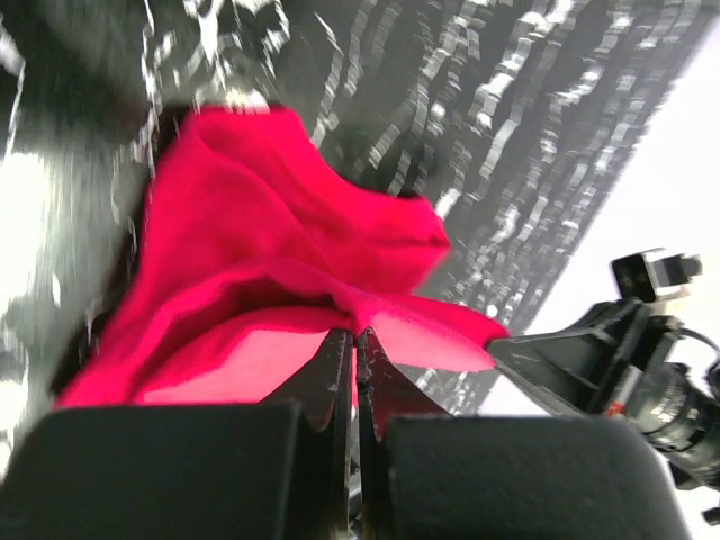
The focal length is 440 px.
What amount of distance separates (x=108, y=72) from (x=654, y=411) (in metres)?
0.37

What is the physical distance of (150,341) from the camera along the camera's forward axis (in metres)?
0.20

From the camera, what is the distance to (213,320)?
21.3 centimetres

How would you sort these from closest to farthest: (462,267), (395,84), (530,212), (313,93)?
(313,93) → (395,84) → (462,267) → (530,212)

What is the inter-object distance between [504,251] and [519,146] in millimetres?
131

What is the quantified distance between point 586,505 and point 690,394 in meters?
0.36

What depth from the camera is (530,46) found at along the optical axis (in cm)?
31.7

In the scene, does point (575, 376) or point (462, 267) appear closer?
point (575, 376)

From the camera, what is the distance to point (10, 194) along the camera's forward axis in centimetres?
16.0

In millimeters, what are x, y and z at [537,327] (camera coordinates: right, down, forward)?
(292, 90, 728)

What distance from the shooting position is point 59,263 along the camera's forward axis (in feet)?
0.60

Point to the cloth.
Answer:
[280, 282]

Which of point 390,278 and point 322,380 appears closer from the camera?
point 322,380

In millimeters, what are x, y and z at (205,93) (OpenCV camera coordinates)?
(-67, -77, 186)

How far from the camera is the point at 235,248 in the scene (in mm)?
223

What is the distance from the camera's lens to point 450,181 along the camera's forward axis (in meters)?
0.34

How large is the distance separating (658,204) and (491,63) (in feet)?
1.51

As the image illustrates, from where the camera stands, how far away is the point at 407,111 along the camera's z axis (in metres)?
0.27
